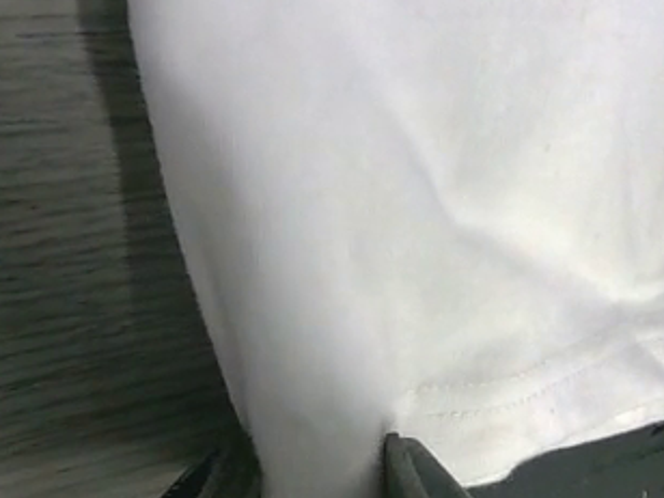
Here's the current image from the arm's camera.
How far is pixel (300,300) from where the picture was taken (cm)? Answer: 12.2 cm.
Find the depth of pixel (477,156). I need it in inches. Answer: 5.3 in.
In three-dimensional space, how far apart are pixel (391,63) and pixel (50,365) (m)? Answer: 0.065 m.
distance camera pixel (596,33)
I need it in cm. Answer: 13.9 cm.
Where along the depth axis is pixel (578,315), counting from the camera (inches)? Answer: 6.4 in.
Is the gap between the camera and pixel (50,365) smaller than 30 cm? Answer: Yes.
